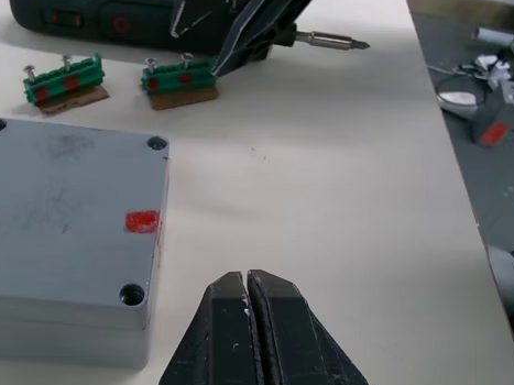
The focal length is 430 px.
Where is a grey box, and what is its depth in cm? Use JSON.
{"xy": [39, 262], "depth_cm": 13.2}
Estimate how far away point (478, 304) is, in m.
0.21
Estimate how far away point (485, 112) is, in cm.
119.9
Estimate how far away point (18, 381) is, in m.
0.17
